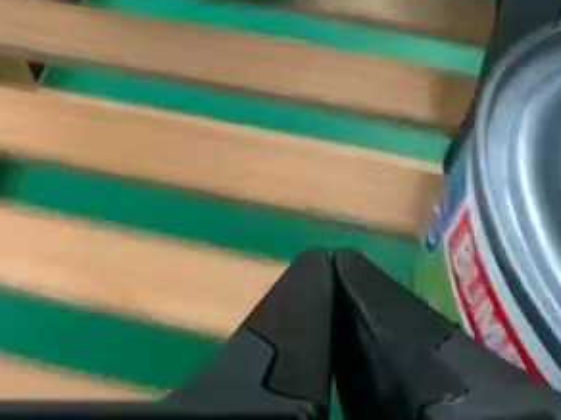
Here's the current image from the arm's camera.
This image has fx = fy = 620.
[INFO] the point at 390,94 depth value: 16.1 cm.
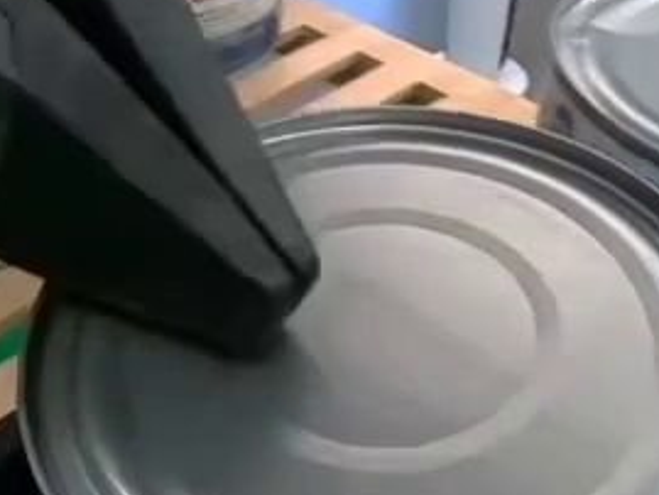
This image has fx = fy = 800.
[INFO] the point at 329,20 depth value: 28.4 cm.
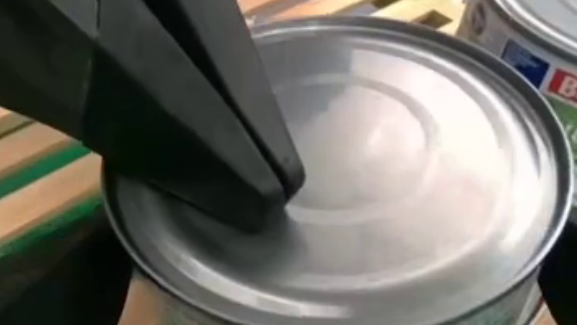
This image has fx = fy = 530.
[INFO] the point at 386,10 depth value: 24.9 cm.
